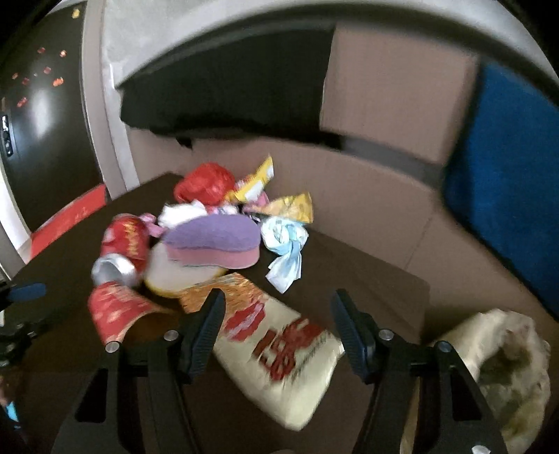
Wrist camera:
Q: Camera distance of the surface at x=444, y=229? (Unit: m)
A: 0.190 m.
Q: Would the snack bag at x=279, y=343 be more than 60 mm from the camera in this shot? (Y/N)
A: Y.
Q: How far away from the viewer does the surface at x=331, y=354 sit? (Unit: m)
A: 0.126 m.
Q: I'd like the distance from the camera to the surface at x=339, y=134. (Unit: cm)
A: 22.6 cm.
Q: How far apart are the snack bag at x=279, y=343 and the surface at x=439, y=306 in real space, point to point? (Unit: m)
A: 0.248 m.
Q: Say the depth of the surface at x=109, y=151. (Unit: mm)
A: 575 mm.
